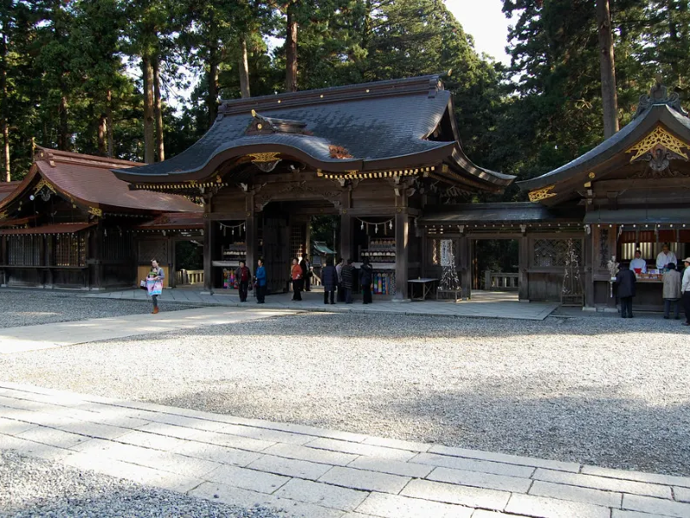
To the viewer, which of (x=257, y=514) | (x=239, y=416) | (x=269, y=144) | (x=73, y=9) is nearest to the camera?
(x=257, y=514)

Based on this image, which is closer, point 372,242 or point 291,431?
point 291,431

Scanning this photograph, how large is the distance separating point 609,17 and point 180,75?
22.5 m

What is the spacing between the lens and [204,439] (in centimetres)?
489

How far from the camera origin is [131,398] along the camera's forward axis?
6377 millimetres

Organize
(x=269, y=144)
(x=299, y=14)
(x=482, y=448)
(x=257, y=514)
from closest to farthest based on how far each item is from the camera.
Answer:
(x=257, y=514)
(x=482, y=448)
(x=269, y=144)
(x=299, y=14)

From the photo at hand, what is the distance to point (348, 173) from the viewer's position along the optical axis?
15.6m

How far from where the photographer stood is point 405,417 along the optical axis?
5567 mm

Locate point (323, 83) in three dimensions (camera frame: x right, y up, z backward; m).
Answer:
(-1.05, 8.53, -28.32)

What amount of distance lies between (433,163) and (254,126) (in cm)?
586

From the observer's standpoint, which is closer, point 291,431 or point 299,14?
point 291,431

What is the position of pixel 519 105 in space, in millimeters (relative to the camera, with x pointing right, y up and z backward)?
(7427, 6554, -24651)

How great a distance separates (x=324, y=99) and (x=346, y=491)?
59.2 ft

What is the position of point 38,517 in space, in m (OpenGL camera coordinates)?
(-1.87, -1.58, -3.60)

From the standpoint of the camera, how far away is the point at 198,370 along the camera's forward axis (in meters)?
7.88

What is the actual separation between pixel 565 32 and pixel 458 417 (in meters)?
21.8

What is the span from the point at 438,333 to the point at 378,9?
29.0 m

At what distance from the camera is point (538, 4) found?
24.7 metres

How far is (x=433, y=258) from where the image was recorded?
1781 cm

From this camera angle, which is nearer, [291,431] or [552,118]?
[291,431]

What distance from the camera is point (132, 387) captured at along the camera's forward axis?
687cm

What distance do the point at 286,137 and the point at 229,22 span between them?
10380mm

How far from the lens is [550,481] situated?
3.90 meters
